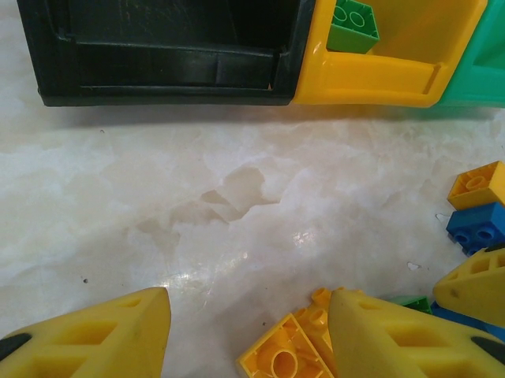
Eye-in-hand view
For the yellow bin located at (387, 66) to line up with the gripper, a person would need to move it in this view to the left.
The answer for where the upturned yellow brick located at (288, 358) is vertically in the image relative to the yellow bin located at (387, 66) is down.
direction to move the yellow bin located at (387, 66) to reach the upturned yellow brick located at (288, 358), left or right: left
